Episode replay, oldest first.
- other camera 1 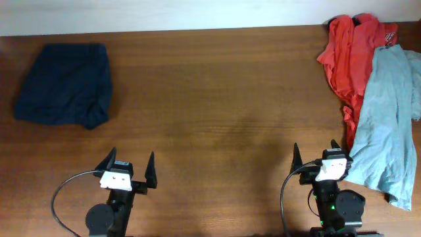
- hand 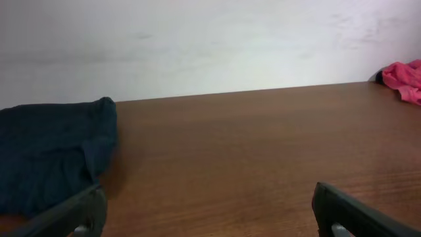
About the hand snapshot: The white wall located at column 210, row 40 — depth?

56.0 centimeters

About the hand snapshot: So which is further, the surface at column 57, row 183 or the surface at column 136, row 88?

The surface at column 136, row 88

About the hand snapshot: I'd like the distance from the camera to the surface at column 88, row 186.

26.8 centimeters

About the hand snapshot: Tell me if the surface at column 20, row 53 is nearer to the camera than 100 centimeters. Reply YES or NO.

YES

